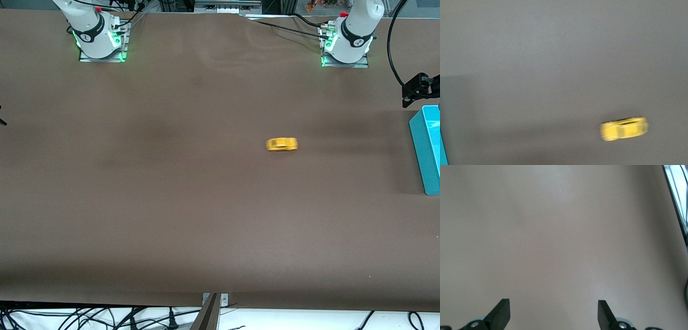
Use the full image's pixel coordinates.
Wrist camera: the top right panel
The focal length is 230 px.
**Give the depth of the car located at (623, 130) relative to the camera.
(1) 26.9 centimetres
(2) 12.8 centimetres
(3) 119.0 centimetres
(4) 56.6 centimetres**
(4) 56.6 centimetres

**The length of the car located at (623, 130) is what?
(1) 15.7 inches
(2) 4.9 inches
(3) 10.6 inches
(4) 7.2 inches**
(2) 4.9 inches

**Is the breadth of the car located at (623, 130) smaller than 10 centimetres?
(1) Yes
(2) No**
(1) Yes

